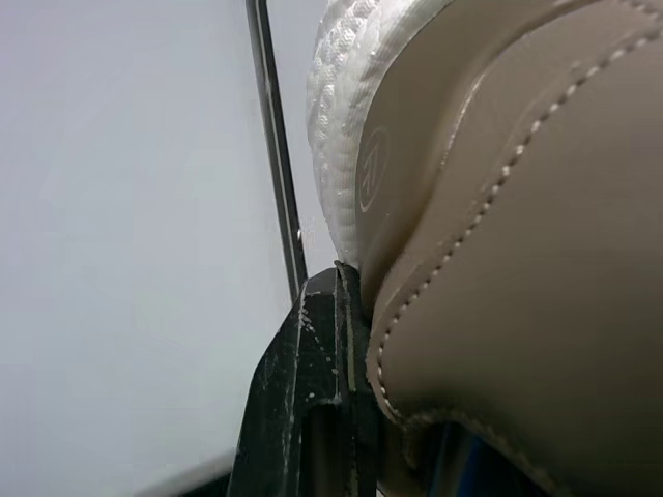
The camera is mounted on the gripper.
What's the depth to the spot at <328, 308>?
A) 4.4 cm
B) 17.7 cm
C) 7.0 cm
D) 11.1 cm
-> C
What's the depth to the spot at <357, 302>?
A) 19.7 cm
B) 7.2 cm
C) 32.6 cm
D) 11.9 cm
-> B
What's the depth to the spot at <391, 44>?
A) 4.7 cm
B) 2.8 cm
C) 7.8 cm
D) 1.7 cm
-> C
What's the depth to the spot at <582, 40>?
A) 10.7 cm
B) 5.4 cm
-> B
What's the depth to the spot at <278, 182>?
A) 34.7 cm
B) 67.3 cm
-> B
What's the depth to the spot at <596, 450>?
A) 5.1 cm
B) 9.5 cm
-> A
